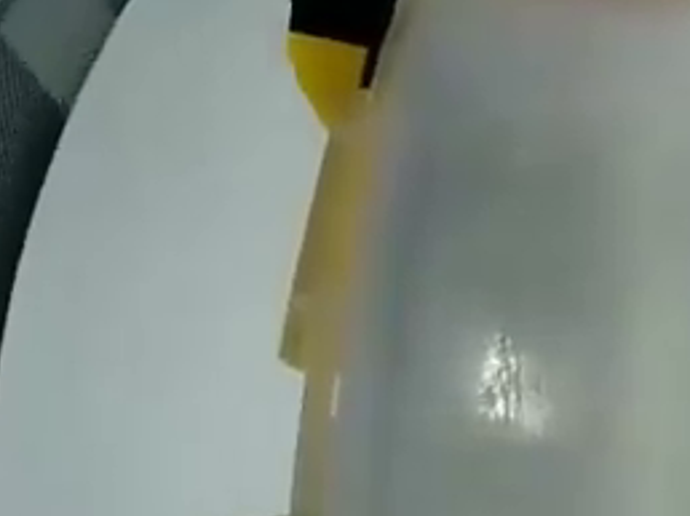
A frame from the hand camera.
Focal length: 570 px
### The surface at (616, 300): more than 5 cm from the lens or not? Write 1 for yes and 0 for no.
1

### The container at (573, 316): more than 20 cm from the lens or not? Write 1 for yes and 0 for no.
0

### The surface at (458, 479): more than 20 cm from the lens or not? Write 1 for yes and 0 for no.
0

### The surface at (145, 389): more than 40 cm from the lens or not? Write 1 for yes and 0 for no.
0

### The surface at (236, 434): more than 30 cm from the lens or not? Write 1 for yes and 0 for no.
0

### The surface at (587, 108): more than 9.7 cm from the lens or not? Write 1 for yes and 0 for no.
1

